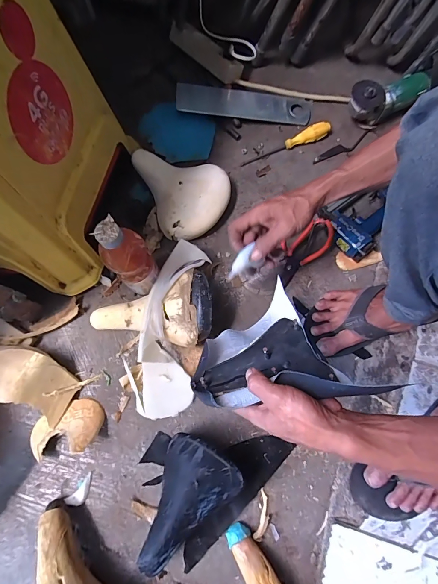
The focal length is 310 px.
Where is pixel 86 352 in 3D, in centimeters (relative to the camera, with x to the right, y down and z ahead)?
(-25.2, 11.4, 59.4)

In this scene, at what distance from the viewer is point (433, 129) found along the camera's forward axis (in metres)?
0.238

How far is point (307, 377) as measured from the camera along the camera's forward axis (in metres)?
0.357

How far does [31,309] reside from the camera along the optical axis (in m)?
0.584

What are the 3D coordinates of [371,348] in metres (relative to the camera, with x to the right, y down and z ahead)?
(0.293, 0.109, 0.600)

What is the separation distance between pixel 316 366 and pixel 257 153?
508mm

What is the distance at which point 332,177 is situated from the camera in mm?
434

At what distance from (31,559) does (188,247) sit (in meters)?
0.568

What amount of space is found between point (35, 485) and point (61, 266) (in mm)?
373

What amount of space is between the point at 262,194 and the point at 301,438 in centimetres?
51.5

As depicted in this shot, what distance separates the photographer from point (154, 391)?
1.827ft

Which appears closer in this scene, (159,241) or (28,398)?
(28,398)

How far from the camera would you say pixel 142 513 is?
1.690 feet

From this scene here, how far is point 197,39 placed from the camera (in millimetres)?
744

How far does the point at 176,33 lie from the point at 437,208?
775 millimetres

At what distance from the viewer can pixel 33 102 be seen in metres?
0.393

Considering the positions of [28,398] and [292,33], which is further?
[292,33]

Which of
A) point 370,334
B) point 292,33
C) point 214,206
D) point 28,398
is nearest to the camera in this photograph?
point 28,398

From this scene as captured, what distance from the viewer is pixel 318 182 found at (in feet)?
1.443

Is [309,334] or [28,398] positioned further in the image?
[309,334]

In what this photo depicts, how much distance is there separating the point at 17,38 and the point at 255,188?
46.0cm

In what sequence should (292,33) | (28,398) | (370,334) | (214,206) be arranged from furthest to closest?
(292,33), (214,206), (370,334), (28,398)

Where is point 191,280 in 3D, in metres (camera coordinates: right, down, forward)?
(-0.048, -0.019, 0.539)
